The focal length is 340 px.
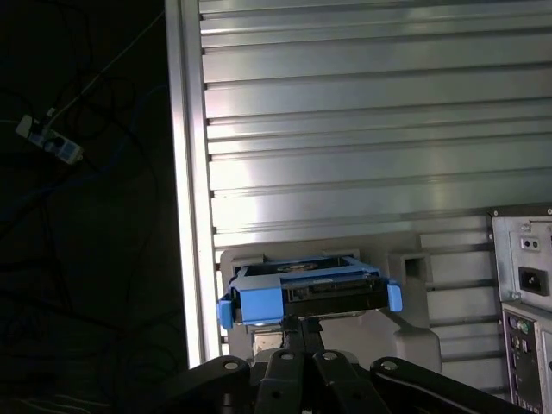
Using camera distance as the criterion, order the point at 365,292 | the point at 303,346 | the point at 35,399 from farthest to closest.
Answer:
the point at 35,399 > the point at 365,292 > the point at 303,346

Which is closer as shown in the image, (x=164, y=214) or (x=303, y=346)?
(x=303, y=346)

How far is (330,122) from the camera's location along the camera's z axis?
0.37 m

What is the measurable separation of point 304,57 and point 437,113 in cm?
15.9

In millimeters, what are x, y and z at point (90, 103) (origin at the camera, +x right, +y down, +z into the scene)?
(-635, -366, 1157)

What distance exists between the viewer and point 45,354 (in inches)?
44.93

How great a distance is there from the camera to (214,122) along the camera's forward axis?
37.3 cm

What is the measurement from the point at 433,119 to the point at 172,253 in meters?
0.97

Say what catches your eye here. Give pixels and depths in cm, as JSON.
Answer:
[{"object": "ribbed metal counter", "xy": [345, 129], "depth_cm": 37.3}, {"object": "computer case", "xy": [522, 328], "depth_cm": 33.4}, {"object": "power strip", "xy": [47, 139], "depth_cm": 113.0}, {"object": "grey holder", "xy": [414, 315], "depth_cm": 36.6}]

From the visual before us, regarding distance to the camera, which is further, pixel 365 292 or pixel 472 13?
pixel 472 13

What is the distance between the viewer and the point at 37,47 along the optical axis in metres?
1.16

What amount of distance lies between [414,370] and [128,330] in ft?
4.04

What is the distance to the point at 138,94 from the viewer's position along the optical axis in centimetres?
116.4

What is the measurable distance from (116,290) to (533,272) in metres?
1.16

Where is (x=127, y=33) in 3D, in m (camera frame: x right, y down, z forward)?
(-0.513, -0.614, 1.167)

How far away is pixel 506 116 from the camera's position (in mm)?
376

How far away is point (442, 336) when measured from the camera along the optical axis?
1.213 feet

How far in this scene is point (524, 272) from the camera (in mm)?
341
